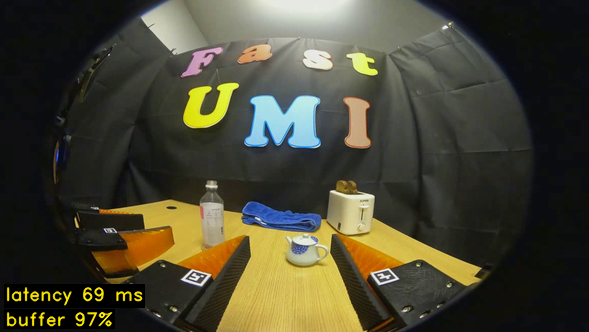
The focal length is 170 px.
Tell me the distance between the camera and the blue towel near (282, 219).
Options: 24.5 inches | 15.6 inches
24.5 inches
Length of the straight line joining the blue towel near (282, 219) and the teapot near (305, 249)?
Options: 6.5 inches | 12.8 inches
12.8 inches
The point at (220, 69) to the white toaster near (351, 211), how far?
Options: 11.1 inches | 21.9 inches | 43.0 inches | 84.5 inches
43.0 inches
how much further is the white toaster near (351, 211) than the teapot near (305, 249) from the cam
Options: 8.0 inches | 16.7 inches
8.0 inches
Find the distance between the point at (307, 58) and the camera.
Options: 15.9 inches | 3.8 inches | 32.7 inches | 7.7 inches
32.7 inches
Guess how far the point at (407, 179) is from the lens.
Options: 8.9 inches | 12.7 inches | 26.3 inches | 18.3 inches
26.3 inches
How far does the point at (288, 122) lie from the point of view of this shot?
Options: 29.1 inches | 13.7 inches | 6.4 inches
29.1 inches
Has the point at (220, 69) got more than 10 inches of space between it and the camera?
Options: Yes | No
Yes
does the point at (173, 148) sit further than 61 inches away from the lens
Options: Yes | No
No
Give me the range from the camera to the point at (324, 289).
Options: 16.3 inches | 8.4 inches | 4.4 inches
8.4 inches
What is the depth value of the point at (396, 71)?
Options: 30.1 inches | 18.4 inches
30.1 inches
